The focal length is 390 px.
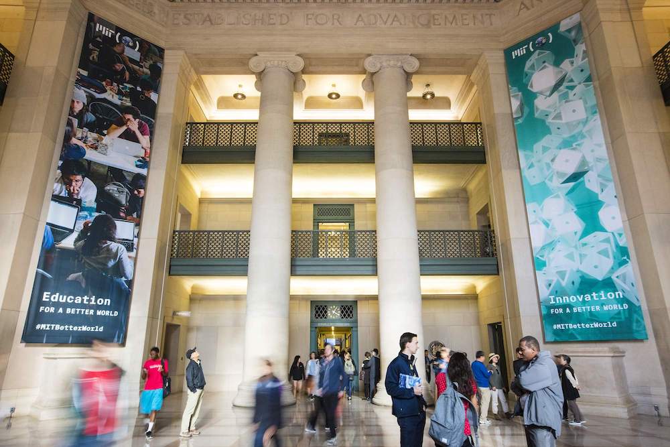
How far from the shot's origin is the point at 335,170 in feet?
49.3

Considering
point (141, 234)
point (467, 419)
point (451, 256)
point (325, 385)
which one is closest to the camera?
point (467, 419)

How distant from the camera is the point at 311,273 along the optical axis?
42.4 ft

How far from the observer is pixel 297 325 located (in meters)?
15.5

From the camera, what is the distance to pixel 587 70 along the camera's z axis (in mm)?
11672

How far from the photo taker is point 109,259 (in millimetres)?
10914

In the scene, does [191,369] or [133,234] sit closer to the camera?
[191,369]

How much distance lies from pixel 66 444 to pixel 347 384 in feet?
31.5

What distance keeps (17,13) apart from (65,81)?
3.59 metres

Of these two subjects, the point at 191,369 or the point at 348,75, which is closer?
the point at 191,369

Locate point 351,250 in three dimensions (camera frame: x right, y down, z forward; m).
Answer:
(0.60, 0.98, 14.25)

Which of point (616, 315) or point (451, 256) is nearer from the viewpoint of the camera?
point (616, 315)

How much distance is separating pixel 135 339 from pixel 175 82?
8530 mm

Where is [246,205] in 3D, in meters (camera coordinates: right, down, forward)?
(-3.83, -0.79, 16.92)

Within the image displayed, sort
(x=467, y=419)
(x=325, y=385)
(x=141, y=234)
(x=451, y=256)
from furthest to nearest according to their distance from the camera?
(x=451, y=256), (x=141, y=234), (x=325, y=385), (x=467, y=419)

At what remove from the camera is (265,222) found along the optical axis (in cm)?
1210

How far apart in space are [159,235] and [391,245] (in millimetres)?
7219

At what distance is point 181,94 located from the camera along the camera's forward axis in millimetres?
14055

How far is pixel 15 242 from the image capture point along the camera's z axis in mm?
9383

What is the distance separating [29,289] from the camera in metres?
9.56

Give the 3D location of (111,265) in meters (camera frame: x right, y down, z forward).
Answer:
(-6.26, 1.18, 10.91)

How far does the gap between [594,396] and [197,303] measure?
13.4 m

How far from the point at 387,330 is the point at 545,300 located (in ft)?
14.9
